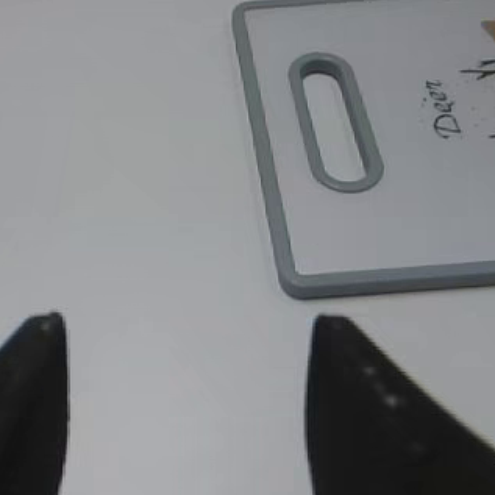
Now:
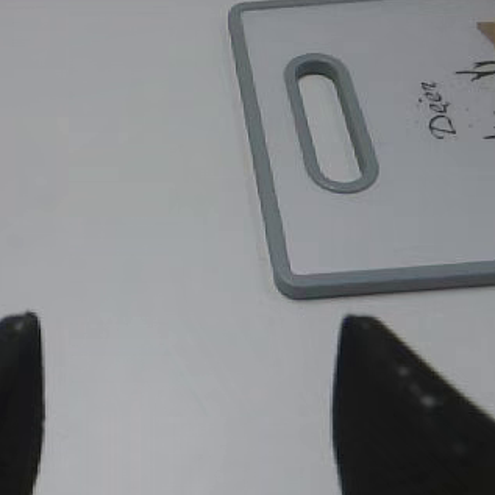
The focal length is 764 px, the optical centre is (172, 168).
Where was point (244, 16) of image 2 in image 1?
[248, 15]
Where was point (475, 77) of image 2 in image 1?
[480, 76]
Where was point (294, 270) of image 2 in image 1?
[299, 270]
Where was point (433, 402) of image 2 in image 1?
on the gripper
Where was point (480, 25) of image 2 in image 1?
[484, 24]
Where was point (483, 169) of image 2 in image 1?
[488, 168]
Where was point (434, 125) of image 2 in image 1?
[439, 124]
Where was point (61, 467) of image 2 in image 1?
[67, 467]
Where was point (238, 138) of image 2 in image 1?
[242, 137]
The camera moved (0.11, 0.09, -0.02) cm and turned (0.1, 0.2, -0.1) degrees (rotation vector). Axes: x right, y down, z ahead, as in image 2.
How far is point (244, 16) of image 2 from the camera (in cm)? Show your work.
Same point in image 1: (248, 15)
Lens distortion: small
Corrected for the turn = (248, 15) rotated by (-0.1, -0.2, 0.1) degrees = (246, 17)
Parallax in x = 246 - 244 = 2 px, too small to triangulate
Estimated depth ~ 51.6 cm
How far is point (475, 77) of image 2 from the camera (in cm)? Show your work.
Same point in image 1: (480, 76)
Lens distortion: small
Corrected for the turn = (480, 76) rotated by (-0.1, -0.2, 0.1) degrees = (477, 78)
Parallax in x = 477 - 475 = 2 px, too small to triangulate
Estimated depth ~ 46.7 cm
